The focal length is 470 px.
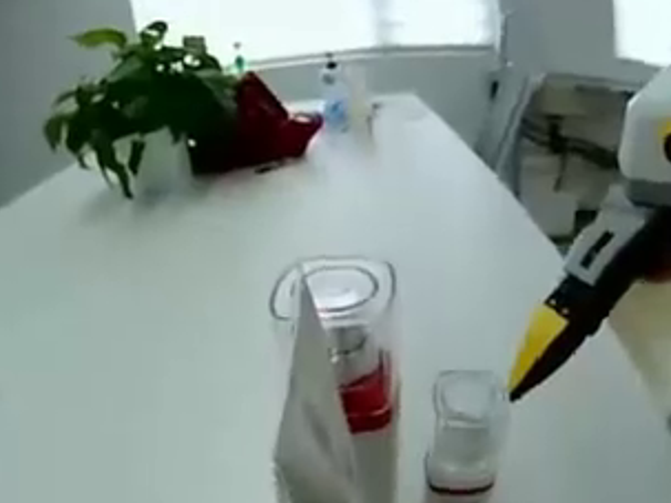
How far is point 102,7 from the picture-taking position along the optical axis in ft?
6.622

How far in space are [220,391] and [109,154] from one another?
1.975 ft

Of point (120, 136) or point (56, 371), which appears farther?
point (120, 136)

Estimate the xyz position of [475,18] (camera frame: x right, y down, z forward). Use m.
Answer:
(0.714, -1.195, 2.110)

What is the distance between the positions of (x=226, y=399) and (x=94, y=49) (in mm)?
2462

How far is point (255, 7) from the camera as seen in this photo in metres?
2.101

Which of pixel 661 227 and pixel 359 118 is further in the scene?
pixel 359 118

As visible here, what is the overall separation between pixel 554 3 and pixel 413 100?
1244 millimetres

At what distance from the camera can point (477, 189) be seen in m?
0.710

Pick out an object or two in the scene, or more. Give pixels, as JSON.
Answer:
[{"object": "upright tube", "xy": [319, 439]}]

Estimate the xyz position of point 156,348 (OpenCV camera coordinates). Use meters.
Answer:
(-0.166, 0.088, 0.405)

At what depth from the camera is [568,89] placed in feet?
6.283

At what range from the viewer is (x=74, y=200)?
0.929 m

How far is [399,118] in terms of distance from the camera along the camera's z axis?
128.9 cm

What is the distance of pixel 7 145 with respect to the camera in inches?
89.85

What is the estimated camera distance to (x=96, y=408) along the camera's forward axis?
0.335m

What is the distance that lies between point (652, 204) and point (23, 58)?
288.8 cm

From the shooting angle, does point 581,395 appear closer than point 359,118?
Yes
